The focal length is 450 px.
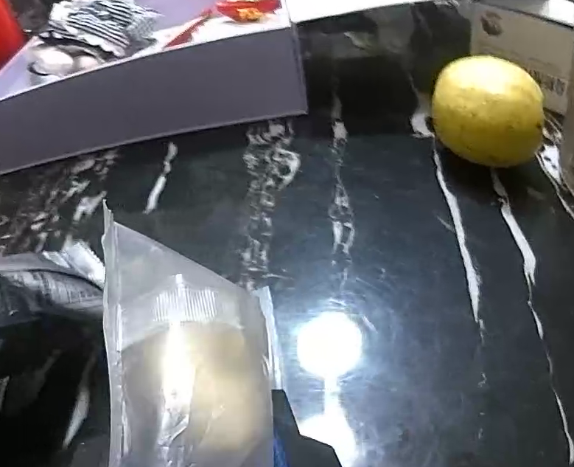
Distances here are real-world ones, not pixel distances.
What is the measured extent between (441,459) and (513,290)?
0.077m

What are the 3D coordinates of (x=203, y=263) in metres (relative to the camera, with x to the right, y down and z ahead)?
(-0.037, 0.013, 0.197)

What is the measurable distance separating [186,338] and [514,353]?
0.398 feet

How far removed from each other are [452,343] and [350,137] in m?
0.135

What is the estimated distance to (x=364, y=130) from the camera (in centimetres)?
25.5

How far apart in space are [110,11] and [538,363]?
1.260 ft

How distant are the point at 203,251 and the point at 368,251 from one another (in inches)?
2.90

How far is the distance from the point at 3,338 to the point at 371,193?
170 millimetres

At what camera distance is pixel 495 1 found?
0.764 ft

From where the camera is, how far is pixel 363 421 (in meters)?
0.140

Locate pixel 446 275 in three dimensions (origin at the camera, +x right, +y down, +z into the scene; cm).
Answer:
(6.6, 1.6, 17.8)

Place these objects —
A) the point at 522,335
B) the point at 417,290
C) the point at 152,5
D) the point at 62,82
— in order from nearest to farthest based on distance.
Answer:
1. the point at 522,335
2. the point at 417,290
3. the point at 62,82
4. the point at 152,5

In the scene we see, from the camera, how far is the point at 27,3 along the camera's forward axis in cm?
38.5

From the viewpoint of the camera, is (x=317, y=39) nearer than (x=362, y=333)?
No

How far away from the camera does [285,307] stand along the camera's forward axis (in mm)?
176

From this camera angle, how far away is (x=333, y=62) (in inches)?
12.78

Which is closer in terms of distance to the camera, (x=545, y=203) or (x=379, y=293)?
(x=379, y=293)

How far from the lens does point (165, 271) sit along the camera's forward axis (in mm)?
112

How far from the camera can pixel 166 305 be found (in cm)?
10.4

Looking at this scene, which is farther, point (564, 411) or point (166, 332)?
point (564, 411)

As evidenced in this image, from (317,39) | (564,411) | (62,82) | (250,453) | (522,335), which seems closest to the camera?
(250,453)

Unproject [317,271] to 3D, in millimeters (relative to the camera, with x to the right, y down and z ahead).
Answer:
(13, 16, 186)

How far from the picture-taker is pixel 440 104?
0.681 feet
